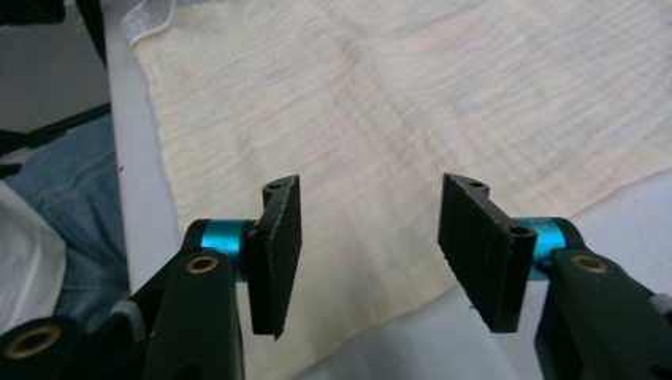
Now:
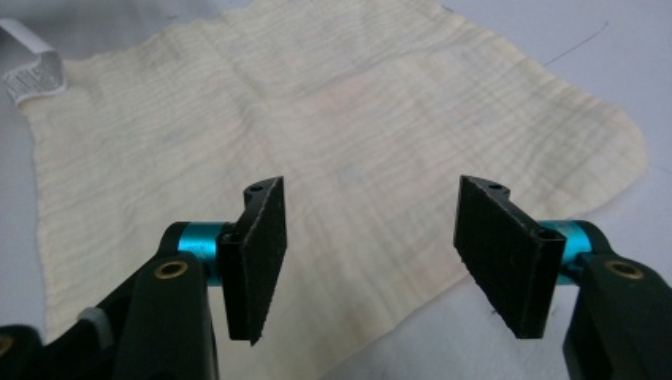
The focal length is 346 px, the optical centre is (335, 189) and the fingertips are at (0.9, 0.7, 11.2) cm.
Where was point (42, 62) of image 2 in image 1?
[148, 1]
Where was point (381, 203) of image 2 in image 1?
[502, 128]
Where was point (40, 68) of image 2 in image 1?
[148, 6]
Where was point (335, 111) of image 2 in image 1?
[440, 48]
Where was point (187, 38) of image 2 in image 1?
out of view
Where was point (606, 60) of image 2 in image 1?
out of view
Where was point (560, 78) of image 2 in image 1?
out of view
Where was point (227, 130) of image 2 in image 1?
[331, 66]
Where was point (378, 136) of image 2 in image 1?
[490, 69]
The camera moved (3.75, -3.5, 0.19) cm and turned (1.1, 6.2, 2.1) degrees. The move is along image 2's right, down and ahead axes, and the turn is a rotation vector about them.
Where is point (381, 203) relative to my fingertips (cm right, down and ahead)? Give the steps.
Same point in image 1: (502, 128)
Lens distortion: small
Corrected for the turn = (502, 128) rotated by (-1.1, -6.2, -2.1) degrees = (455, 132)
Shift in x = 455 - 381 = 74 px
Pixels from centre = 455 - 335 = 120 px
Depth = (focal length * move right - pixels from centre * move ahead) / shift = (346 * 3.75 - 120 * 0.19) / 74 = (1297.5 - 22.8) / 74 = 1274.7 / 74 = 17.2 cm
Right of the camera = (x - centre x) * depth / focal length = (381 - 335) * 17.2 / 346 = 2.3 cm
Down from the camera = (y - centre y) * depth / focal length = (203 - 189) * 17.2 / 346 = 0.7 cm
From the fingertips = (right, down, depth) - fingertips = (2.3, 0.7, 17.2) - (0.9, 0.7, 11.2) = (1.4, 0.0, 6.0) cm
Between the fingers? no
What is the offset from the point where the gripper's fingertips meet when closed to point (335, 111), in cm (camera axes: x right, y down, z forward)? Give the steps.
Same point in image 1: (440, 48)
Lens distortion: small
Corrected for the turn = (440, 48) rotated by (-1.1, -6.2, -2.1) degrees = (395, 56)
Shift in x = 395 - 335 = 60 px
Pixels from centre = 395 - 335 = 60 px
Depth = (focal length * move right - pixels from centre * move ahead) / shift = (346 * 3.75 - 60 * 0.19) / 60 = (1297.5 - 11.4) / 60 = 1286.1 / 60 = 21.4 cm
Right of the camera = (x - centre x) * depth / focal length = (335 - 335) * 21.4 / 346 = 0.0 cm
Down from the camera = (y - centre y) * depth / focal length = (111 - 189) * 21.4 / 346 = -4.8 cm
From the fingertips = (right, down, depth) - fingertips = (0.0, -4.8, 21.4) - (0.9, 0.7, 11.2) = (-0.9, -5.5, 10.2) cm
Between the fingers? no
